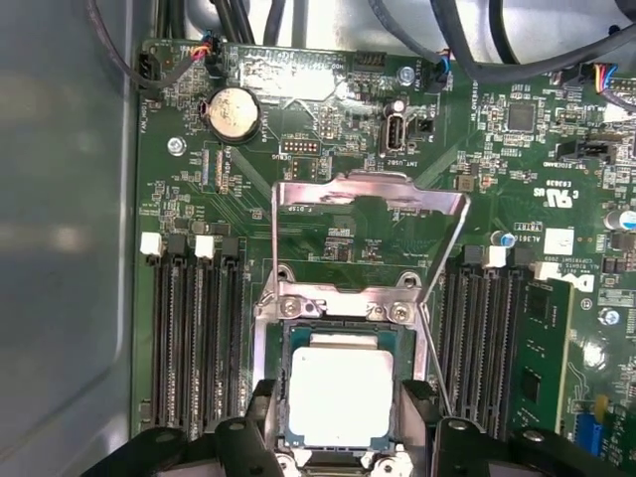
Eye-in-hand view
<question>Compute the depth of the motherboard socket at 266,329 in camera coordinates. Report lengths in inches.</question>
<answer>6.7 inches</answer>
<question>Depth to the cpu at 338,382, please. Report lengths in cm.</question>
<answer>16.7 centimetres</answer>
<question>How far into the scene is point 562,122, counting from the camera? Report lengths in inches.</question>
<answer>6.8 inches</answer>
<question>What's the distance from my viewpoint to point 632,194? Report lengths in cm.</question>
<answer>17.5 centimetres</answer>
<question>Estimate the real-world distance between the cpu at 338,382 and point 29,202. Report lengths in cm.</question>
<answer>12.7 centimetres</answer>
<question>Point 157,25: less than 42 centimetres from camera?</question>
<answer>yes</answer>
